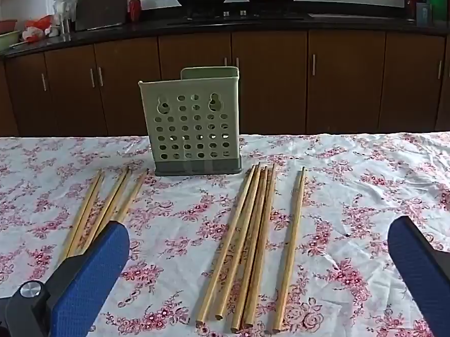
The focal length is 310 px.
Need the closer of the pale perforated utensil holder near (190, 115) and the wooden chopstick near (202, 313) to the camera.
wooden chopstick
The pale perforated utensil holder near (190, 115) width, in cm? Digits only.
12.4
